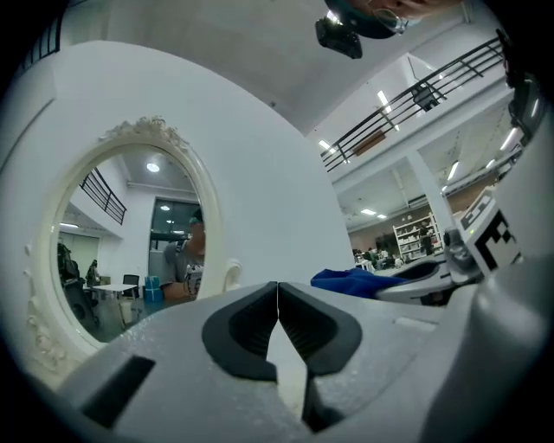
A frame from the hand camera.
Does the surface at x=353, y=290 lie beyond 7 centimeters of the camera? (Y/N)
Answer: Y
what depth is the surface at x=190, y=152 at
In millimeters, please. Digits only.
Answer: 313
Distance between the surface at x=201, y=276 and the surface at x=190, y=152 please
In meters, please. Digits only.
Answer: 0.338
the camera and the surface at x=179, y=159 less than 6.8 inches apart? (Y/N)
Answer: N
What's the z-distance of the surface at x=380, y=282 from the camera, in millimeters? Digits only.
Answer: 140
